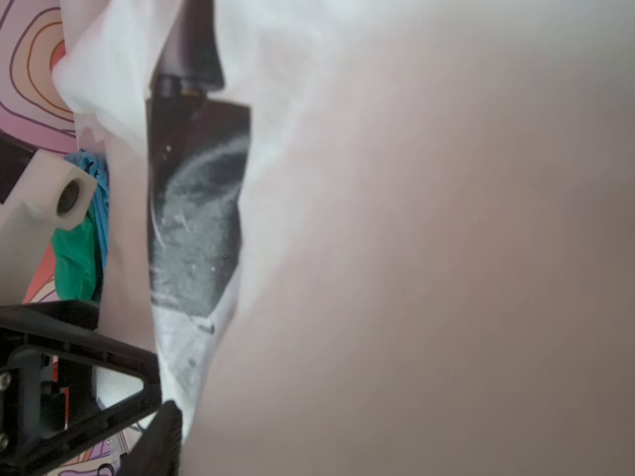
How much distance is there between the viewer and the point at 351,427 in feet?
0.273

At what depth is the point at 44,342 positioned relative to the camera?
0.453 feet

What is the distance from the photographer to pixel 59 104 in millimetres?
516

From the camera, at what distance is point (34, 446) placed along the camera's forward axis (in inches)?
5.12

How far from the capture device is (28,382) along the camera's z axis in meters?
0.132

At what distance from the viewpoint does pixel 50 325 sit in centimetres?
13.7

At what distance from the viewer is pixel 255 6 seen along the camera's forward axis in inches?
2.44

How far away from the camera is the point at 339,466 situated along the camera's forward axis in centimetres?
9.7

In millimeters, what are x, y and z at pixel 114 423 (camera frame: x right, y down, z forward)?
(-96, 82, 148)

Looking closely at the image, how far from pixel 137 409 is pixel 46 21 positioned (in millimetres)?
644

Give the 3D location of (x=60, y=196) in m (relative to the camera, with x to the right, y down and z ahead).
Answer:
(-0.144, -0.022, 0.167)

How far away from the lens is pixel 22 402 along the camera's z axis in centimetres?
12.9

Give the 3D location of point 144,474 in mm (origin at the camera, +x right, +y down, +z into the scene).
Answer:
(-34, 44, 63)
